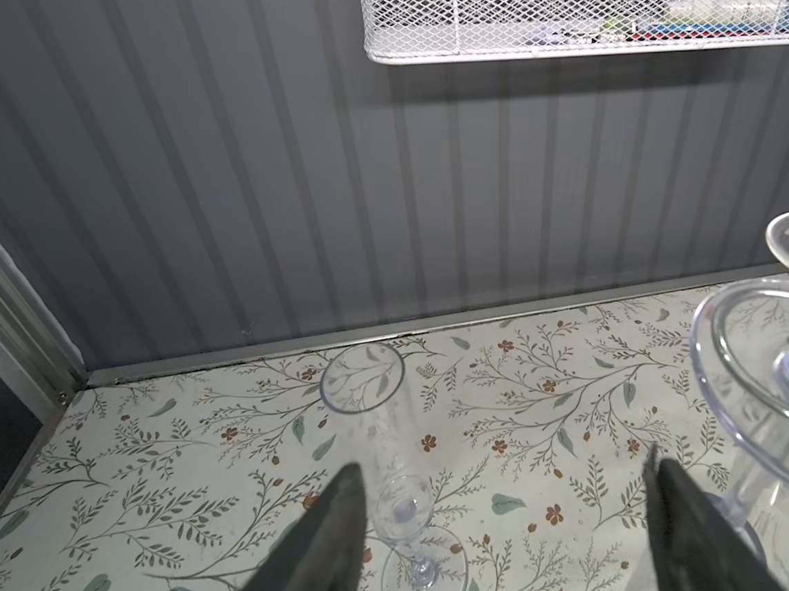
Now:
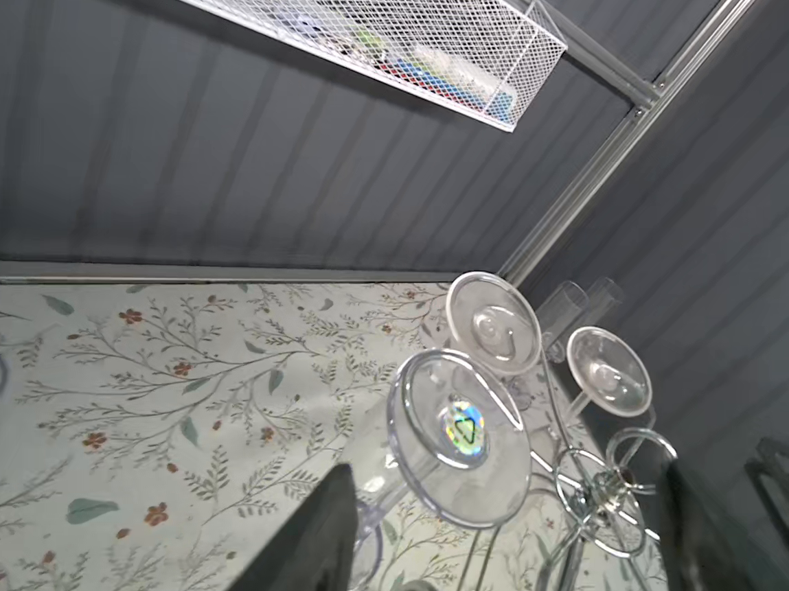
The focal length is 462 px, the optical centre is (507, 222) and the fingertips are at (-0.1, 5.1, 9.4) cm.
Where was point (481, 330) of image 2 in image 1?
out of view
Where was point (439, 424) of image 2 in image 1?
[777, 373]
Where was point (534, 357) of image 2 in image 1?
out of view
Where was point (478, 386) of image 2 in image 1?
out of view
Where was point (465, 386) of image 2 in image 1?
out of view
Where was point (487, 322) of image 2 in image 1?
out of view
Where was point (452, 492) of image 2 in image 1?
out of view
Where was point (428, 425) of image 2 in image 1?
[761, 375]
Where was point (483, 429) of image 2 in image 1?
out of view
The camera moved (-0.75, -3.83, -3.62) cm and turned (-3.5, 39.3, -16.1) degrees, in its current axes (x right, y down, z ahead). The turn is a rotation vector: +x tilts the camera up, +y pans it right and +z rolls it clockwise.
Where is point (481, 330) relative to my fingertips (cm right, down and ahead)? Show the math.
In image 1: out of view, so can't triangulate
Estimated depth ≈ 28.7 cm
Right of the camera ≈ -1.6 cm
Down from the camera ≈ 6.2 cm
Offset = (right, down, depth) − fingertips = (-1.6, 6.2, 28.7) − (-0.1, 5.1, 9.4) = (-1.5, 1.1, 19.3) cm
Would closing now pinch that exact spot? no
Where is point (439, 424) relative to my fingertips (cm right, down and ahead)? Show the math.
In image 1: (777, 373)
Lens distortion: small, but non-square pixels can throw off triangulation
Estimated depth ≈ 18.7 cm
Right of the camera ≈ -2.8 cm
Down from the camera ≈ 7.6 cm
Offset = (right, down, depth) − fingertips = (-2.8, 7.6, 18.7) − (-0.1, 5.1, 9.4) = (-2.7, 2.5, 9.3) cm
Would closing now pinch that exact spot? no
